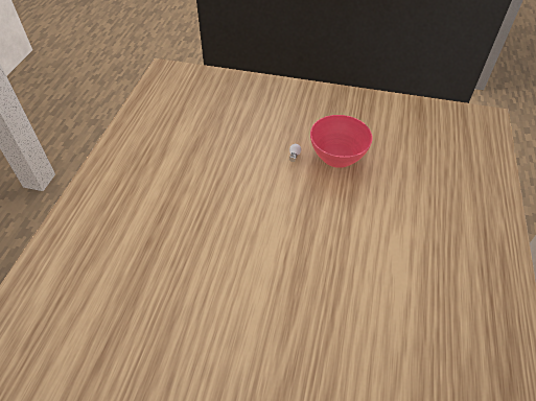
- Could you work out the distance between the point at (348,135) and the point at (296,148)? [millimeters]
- around 100 millimeters
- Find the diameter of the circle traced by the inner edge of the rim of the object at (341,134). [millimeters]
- around 100 millimeters
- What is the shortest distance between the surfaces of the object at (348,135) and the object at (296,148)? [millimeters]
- around 24 millimeters
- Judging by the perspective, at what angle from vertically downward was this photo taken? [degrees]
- around 39 degrees
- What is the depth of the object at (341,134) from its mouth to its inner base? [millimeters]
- around 48 millimeters
